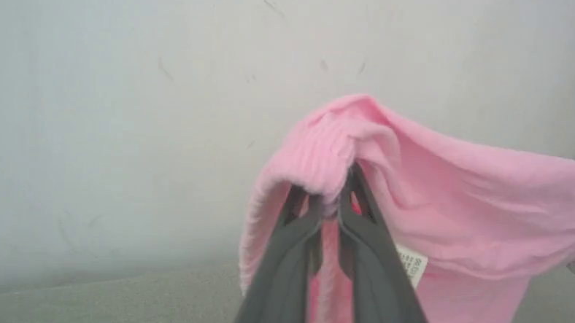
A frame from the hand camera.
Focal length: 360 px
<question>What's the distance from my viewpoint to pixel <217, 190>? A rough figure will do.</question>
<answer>564 mm</answer>
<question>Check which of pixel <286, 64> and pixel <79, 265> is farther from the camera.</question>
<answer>pixel <79, 265></answer>
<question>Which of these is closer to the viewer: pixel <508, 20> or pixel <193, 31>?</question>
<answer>pixel <193, 31></answer>
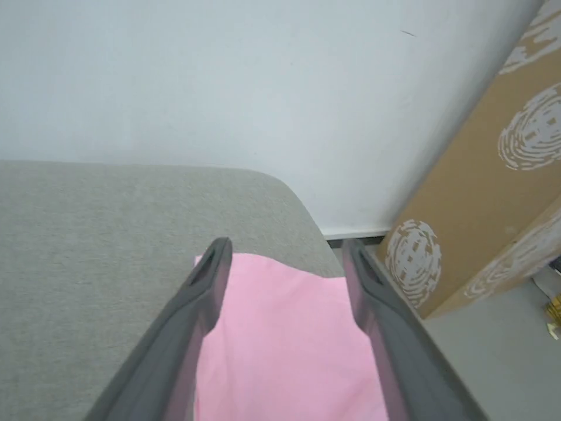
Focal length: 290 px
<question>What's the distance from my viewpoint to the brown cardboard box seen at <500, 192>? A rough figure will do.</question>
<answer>542 mm</answer>
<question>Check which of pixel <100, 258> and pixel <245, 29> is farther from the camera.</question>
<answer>pixel <245, 29></answer>
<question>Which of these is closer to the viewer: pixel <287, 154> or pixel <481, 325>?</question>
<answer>pixel <287, 154></answer>
